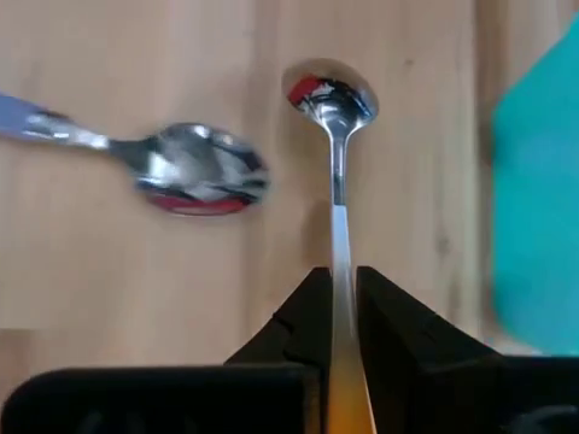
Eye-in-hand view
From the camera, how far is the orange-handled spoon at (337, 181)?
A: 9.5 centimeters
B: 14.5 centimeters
B
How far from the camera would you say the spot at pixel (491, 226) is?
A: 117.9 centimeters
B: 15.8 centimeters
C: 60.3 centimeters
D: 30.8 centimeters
B
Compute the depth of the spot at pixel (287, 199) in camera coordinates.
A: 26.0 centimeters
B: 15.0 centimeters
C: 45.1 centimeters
B
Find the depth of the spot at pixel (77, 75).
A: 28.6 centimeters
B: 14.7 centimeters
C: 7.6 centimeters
B
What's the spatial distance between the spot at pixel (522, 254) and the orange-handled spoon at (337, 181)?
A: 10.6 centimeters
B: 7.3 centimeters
B
